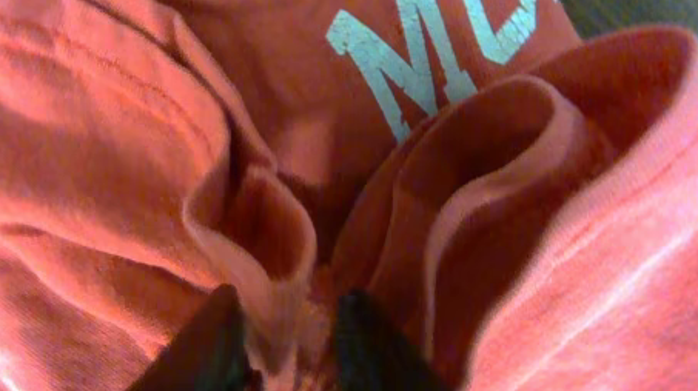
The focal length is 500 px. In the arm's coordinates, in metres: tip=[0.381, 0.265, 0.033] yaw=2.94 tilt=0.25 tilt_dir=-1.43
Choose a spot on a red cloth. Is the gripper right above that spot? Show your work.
Red cloth: pixel (102, 131)
Going straight down, the gripper lands at: (287, 311)
Offset right in the image ≈ -0.047 m
Offset up in the image ≈ 0.029 m
Image right, in the arm's axes = (cos(yaw), sin(yaw)) = (cos(2.94), sin(2.94)) = (-0.980, 0.200)
Image up, in the arm's axes = (-sin(yaw), cos(yaw)) = (-0.200, -0.980)
Move = offset right · image right + offset up · image up = -0.047 · (-0.980, 0.200) + 0.029 · (-0.200, -0.980) = (0.040, -0.038) m
Goal = tip + move = (0.381, 0.265) + (0.040, -0.038) = (0.421, 0.227) m
Distance to move = √(0.040² + (-0.038)²) = 0.055 m
Lined up (within 0.02 m)? 0.055 ≥ 0.02, so no
